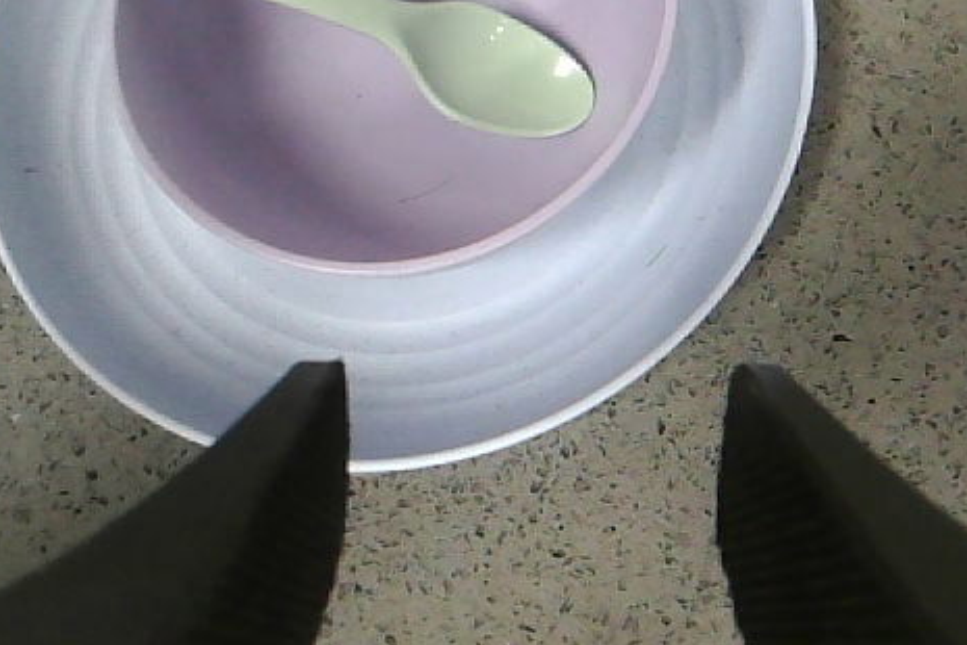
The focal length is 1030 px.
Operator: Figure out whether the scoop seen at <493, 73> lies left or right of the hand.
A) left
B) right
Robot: A
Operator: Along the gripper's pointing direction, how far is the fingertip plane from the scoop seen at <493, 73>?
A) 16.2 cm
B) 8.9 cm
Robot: A
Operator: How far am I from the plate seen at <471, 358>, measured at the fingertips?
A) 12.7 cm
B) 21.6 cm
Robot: A
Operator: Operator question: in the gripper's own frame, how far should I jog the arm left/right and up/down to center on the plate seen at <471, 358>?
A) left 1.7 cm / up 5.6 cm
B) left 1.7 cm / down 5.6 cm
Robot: B
